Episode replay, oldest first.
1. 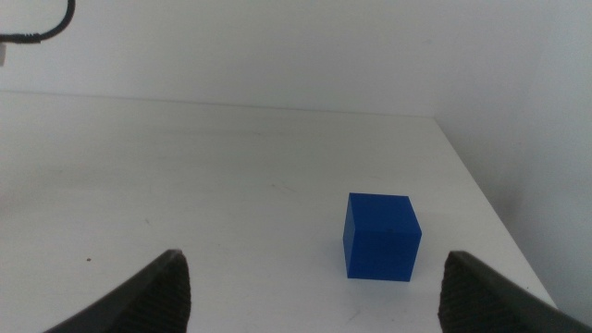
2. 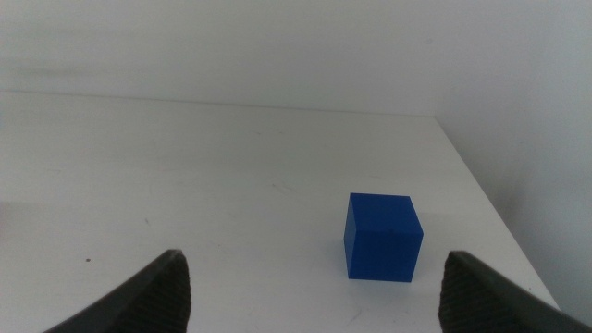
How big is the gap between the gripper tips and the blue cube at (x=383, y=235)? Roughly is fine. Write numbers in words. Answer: twenty-one centimetres
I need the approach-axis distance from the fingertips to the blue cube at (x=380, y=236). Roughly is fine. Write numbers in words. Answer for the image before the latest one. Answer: eighteen centimetres
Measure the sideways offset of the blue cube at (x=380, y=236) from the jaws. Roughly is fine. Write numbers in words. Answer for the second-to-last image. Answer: right by six centimetres
